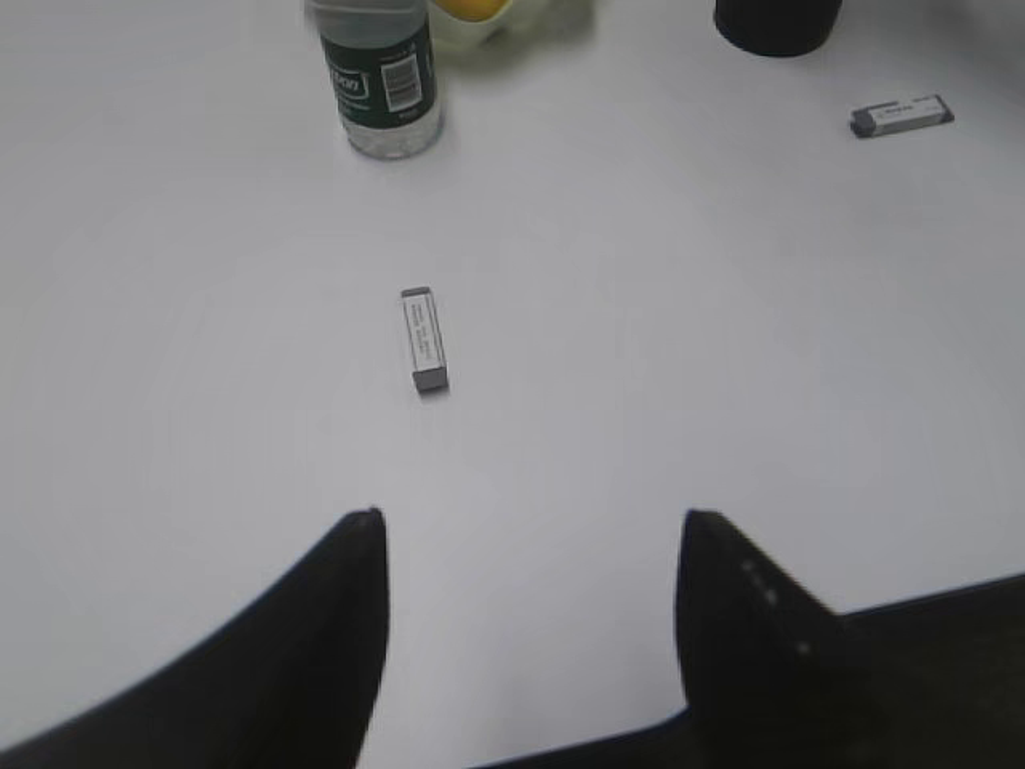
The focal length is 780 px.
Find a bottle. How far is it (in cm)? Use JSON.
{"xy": [378, 52], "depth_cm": 39.3}
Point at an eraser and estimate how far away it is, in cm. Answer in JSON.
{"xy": [418, 300], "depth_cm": 39.1}
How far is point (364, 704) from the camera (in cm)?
10.7
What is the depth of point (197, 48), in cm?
50.2
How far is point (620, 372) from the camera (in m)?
0.371
